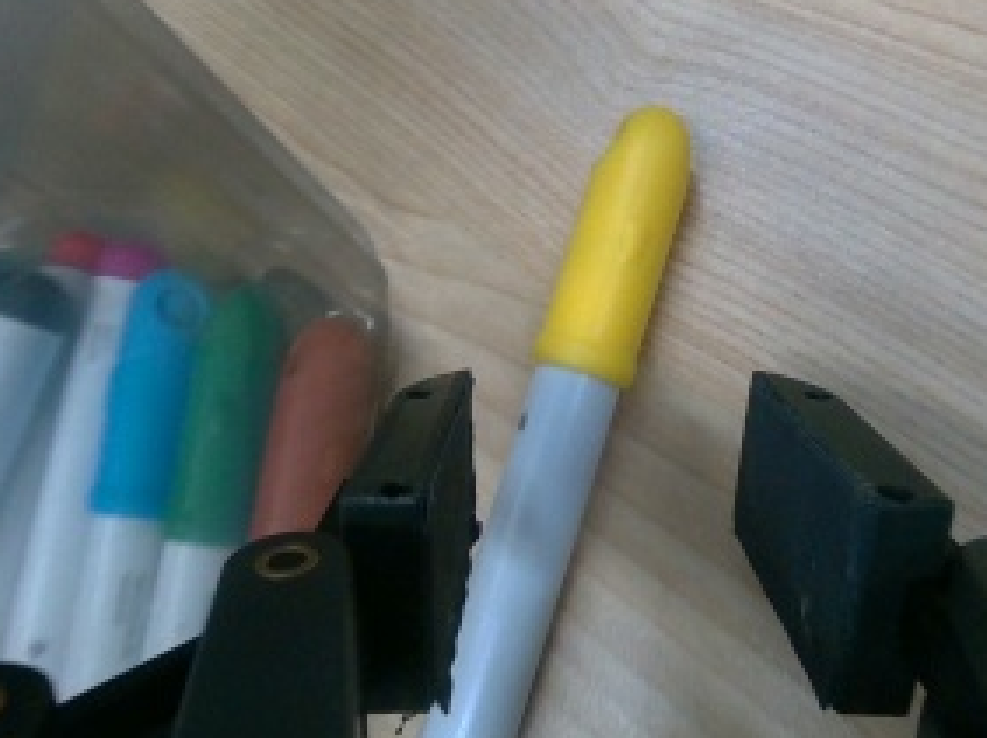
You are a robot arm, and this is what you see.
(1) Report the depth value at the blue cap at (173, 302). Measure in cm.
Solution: 14.4 cm
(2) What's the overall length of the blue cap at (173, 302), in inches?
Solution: 1.8 in
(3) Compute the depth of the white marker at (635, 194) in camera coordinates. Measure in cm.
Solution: 12.2 cm
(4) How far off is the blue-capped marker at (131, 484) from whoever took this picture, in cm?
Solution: 13.7 cm
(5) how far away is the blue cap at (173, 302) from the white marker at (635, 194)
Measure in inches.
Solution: 3.5 in
